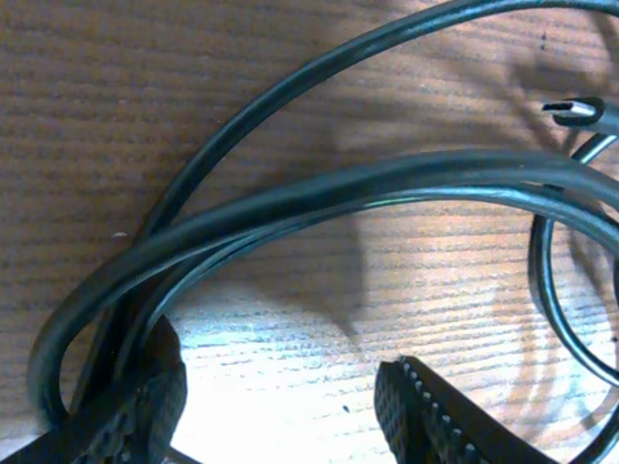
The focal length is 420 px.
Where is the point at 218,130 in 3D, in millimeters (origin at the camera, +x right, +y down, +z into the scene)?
(-19, -21, 87)

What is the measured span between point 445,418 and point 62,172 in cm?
8.2

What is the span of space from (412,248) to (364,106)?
40mm

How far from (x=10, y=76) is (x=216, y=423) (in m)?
0.089

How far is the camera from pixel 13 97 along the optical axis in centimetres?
7.2

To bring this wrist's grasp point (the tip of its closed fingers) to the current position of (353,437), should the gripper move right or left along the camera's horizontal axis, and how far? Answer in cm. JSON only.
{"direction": "right", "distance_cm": 2.1}

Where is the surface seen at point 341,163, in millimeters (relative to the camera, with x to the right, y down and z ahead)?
(7, -16, 101)

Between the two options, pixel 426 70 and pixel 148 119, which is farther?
pixel 426 70

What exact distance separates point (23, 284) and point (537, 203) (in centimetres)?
11.0

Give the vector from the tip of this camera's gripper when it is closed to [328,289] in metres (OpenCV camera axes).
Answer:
(0.013, -0.019, 0.013)

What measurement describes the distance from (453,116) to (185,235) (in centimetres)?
7.7

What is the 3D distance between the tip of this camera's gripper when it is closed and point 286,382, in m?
0.016

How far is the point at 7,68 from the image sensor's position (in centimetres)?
7.1

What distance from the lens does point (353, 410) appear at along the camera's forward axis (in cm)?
12.0

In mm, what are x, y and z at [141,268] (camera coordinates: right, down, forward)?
(-29, 6, 71)

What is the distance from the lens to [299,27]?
3.55 inches

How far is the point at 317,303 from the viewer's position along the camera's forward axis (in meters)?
0.108

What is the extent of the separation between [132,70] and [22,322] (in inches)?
2.19

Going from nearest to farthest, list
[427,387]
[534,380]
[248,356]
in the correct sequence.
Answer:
[427,387] → [248,356] → [534,380]

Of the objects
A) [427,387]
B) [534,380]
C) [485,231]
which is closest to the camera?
[427,387]

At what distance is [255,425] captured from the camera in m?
0.109

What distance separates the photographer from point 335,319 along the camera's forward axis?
11.1 cm

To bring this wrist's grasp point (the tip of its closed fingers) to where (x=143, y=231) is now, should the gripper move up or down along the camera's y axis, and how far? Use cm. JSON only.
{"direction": "up", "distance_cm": 3.4}

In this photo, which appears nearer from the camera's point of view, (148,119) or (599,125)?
(148,119)

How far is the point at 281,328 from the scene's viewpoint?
0.105 m

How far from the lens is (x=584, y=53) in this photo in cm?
12.3

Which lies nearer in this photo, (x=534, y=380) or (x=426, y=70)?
(x=426, y=70)
